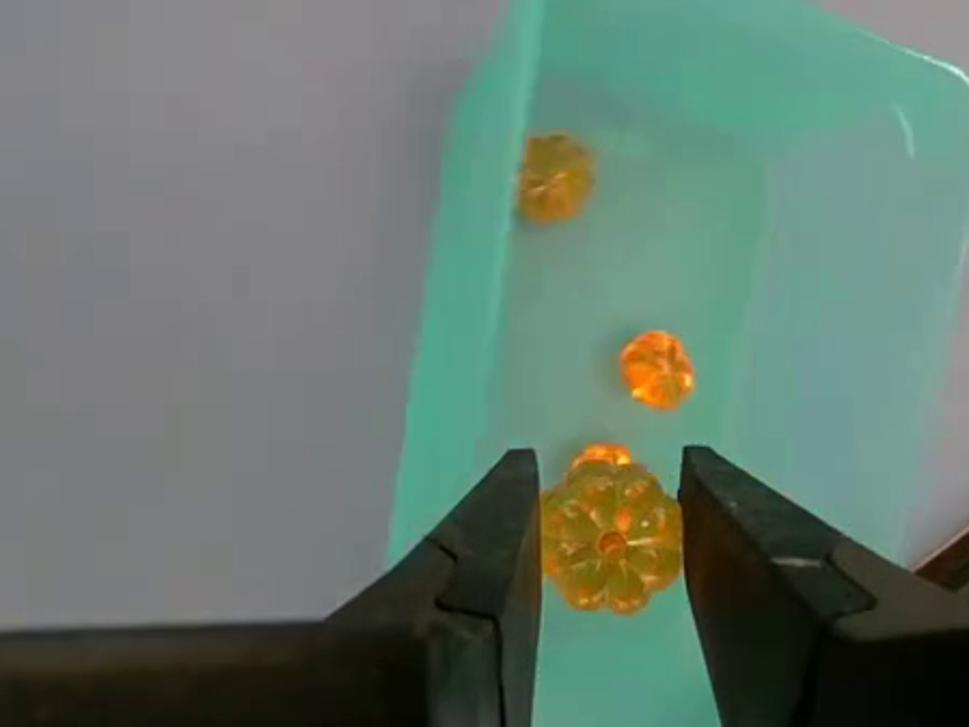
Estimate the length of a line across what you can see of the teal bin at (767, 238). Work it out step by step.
True size ≈ 13.6 cm
Edge pixels: (432, 253), (950, 329)
Apparent size = √((950 - 432)² + (329 - 253)²) = 524 px
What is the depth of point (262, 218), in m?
0.17
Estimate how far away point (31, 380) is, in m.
0.15
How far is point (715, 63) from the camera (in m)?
0.18
